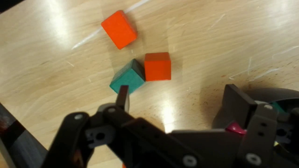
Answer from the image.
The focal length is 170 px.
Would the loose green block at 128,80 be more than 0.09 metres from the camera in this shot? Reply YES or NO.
YES

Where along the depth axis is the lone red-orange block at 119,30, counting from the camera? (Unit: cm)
Close to 19.9 centimetres.

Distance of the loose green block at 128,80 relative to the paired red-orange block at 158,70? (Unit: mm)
~39 millimetres

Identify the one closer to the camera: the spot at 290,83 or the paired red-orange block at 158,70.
The paired red-orange block at 158,70 is closer.

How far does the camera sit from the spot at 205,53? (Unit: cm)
Looks like 23.7 centimetres.

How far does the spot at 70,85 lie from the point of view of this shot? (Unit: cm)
That's 26.8 centimetres.

